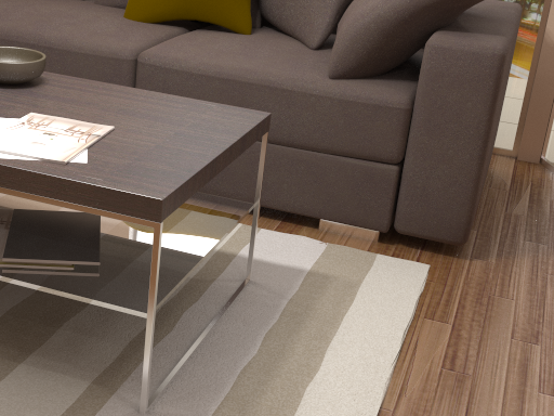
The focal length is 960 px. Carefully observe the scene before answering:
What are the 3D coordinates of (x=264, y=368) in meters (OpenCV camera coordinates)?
(-0.03, 0.43, 2.56)

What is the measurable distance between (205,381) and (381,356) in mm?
532

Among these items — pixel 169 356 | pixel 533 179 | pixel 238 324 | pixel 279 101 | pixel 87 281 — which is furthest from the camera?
pixel 533 179

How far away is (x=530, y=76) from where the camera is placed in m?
4.61

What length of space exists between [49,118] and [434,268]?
4.86 ft

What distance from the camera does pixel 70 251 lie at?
2414 mm

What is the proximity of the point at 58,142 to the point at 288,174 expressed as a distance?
1281mm

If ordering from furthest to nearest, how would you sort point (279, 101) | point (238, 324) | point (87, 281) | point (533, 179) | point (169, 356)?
point (533, 179) > point (279, 101) > point (238, 324) > point (169, 356) > point (87, 281)

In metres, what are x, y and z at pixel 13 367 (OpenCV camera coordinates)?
(-0.67, 0.41, 2.40)

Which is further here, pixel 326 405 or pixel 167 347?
pixel 167 347

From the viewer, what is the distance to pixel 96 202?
83.8 inches

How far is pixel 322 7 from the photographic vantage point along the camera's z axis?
3.71 meters

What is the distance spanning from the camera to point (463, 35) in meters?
3.32

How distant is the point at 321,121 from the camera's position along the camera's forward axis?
11.1 ft

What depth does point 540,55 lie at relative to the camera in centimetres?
454

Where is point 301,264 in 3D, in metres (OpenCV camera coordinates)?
(0.08, 0.19, 3.22)

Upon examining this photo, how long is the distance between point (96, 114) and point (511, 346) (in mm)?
1378

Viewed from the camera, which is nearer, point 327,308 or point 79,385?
point 79,385

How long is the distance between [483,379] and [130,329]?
38.4 inches

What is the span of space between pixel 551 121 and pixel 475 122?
1519 mm

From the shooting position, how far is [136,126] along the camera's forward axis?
2.57 m

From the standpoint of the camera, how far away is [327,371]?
2577mm

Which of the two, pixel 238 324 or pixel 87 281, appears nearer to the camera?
pixel 87 281
